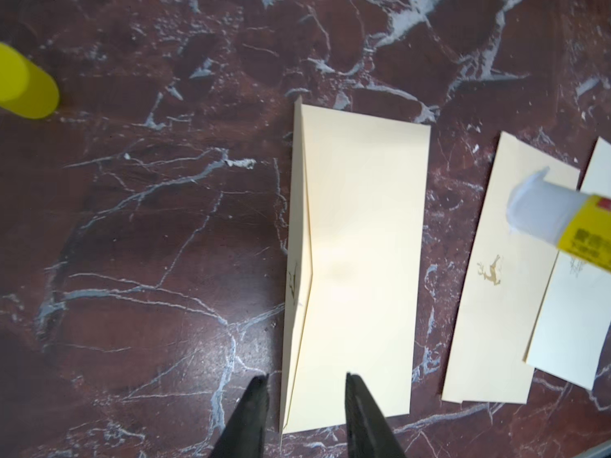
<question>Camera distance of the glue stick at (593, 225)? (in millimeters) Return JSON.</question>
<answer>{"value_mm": 107}</answer>
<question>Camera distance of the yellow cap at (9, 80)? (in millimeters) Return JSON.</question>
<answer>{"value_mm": 125}</answer>
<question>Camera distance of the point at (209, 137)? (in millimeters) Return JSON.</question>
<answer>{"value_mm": 173}</answer>
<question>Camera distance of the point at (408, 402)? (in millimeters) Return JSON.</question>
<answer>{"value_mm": 229}</answer>
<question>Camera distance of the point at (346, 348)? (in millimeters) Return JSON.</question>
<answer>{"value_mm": 209}</answer>
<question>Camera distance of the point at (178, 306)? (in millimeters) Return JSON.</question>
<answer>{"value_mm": 174}</answer>
